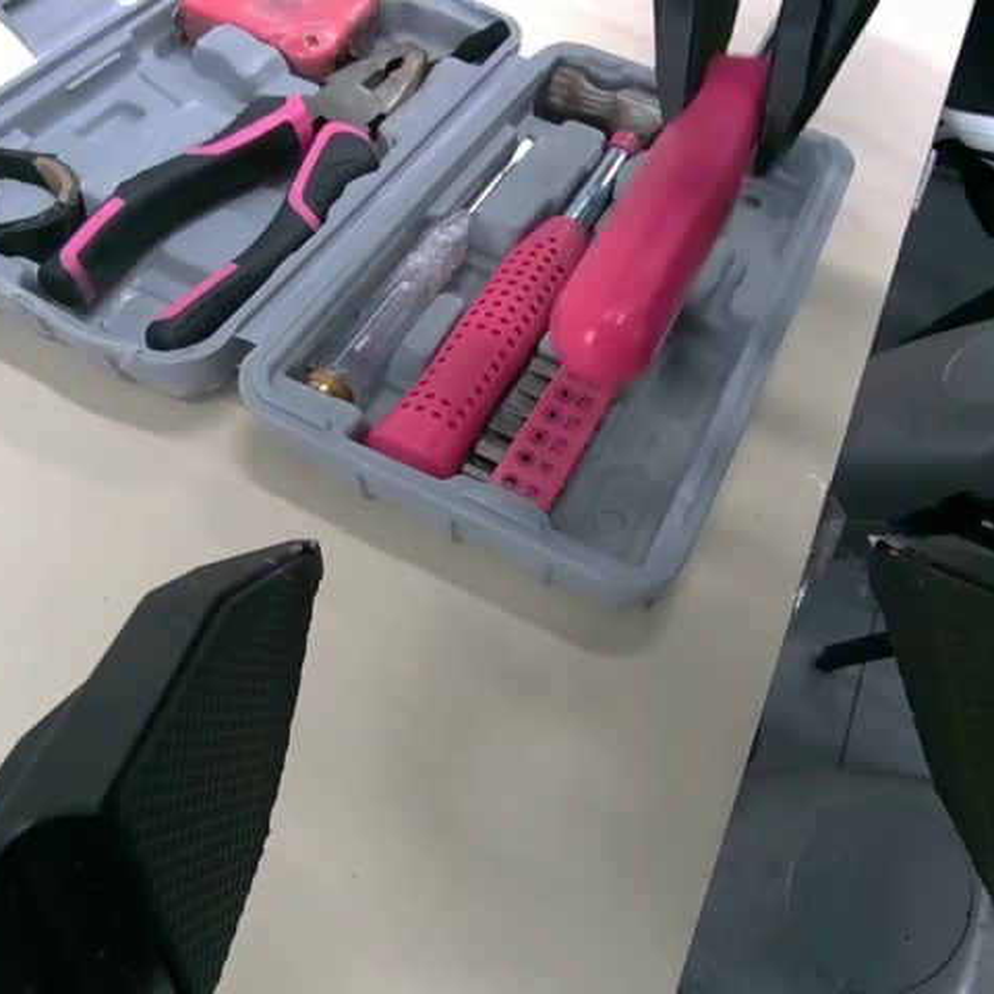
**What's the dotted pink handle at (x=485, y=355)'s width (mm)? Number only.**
22

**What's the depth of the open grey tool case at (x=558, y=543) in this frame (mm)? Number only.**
185

